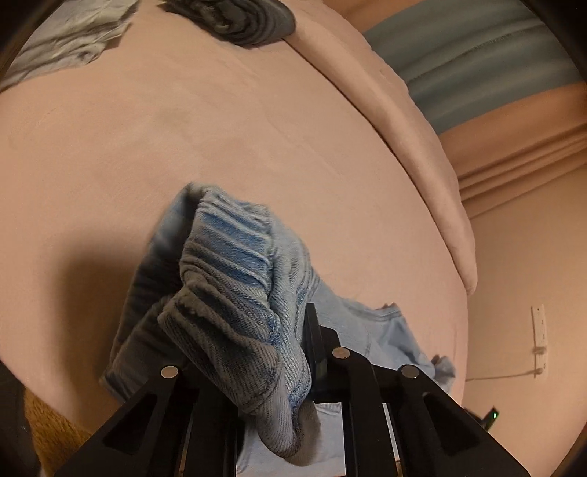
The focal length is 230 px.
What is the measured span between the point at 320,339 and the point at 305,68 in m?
0.464

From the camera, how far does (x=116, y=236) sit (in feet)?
0.330

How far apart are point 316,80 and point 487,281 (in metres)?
1.390

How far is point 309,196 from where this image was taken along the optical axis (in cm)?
22.4

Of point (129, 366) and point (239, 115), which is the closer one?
point (129, 366)

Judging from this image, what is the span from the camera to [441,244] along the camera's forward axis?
2.018ft

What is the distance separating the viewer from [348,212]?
26.6 centimetres

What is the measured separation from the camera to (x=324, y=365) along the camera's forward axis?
0.238 ft

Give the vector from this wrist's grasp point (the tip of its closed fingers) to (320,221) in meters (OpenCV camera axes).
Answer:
(0.026, -0.059, 0.093)

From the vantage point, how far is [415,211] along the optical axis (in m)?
0.473

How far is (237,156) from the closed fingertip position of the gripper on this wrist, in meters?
0.129

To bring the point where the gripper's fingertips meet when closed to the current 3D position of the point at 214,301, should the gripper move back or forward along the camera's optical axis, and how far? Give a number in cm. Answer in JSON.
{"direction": "back", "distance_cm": 6.6}

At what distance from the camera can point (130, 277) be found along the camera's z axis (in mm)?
102

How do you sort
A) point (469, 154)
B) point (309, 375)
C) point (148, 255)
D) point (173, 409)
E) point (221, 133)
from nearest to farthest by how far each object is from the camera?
point (173, 409)
point (309, 375)
point (148, 255)
point (221, 133)
point (469, 154)

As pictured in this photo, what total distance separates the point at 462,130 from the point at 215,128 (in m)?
1.438

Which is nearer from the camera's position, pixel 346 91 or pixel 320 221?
pixel 320 221

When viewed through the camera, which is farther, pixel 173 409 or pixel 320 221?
pixel 320 221

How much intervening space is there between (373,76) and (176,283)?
639 mm

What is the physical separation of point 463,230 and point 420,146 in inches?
14.46

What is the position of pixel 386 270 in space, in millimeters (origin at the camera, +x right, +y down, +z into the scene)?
(127, 34, 293)

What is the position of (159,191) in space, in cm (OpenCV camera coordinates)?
(-8.9, -3.6, 12.5)

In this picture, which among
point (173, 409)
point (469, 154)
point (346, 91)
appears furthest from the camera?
point (469, 154)

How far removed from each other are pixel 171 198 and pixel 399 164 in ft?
1.762

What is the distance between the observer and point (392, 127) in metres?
0.456

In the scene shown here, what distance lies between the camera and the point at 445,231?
0.630 metres

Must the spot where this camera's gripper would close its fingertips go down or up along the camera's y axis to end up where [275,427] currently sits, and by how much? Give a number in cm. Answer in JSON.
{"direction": "down", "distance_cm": 1.9}

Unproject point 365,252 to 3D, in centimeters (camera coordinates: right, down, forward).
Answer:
(8.6, 0.8, 26.6)
